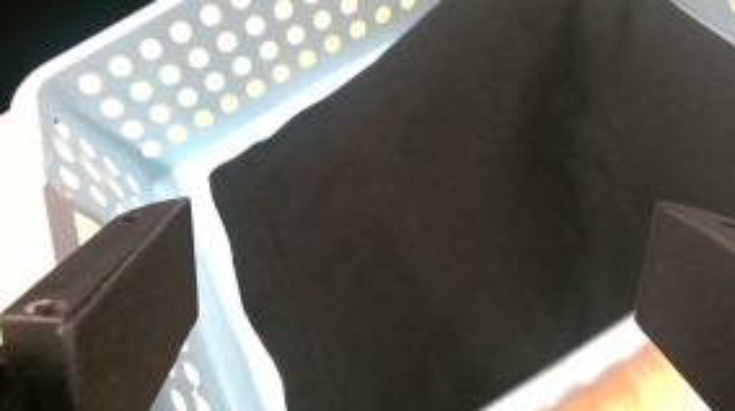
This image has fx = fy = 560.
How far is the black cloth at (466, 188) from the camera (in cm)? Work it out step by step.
Physical span ≈ 22.2 cm
Edge pixels: (255, 327), (708, 31)
Span in pixels = √((708 - 255)² + (327 - 31)²) = 541 px
Distance = focal length × physical span / span in pixels = 560 × 22.2 / 541 = 23.0 cm
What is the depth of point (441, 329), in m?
0.199
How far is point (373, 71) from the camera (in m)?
0.265
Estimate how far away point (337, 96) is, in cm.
26.6
